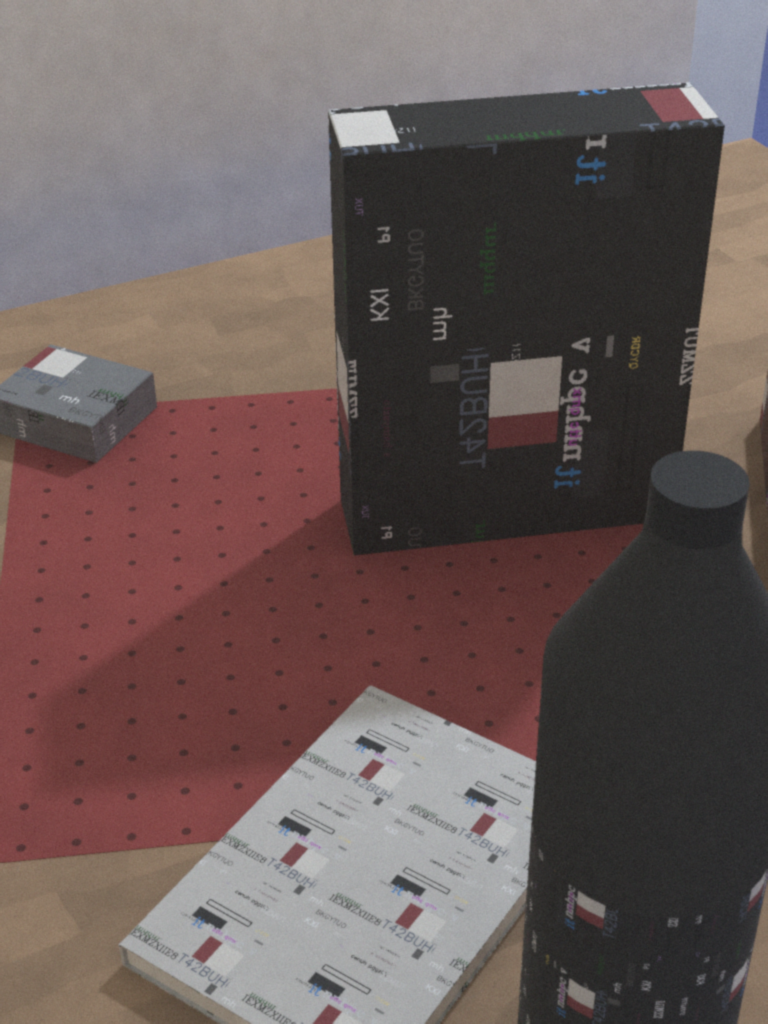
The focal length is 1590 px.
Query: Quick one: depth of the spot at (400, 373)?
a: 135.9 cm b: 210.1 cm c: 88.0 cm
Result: c
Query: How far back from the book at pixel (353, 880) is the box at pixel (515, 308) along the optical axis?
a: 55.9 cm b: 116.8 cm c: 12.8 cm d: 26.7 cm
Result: c
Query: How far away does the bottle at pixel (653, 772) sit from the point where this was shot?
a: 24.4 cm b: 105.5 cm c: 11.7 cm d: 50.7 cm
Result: d
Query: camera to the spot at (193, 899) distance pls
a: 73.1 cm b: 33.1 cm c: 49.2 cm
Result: a
